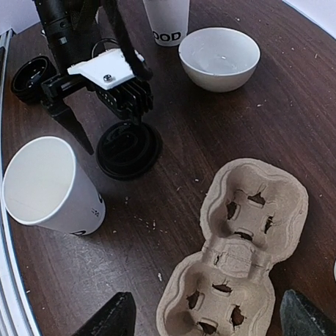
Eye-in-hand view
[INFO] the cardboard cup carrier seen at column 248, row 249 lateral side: right
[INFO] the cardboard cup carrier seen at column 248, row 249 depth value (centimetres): 23
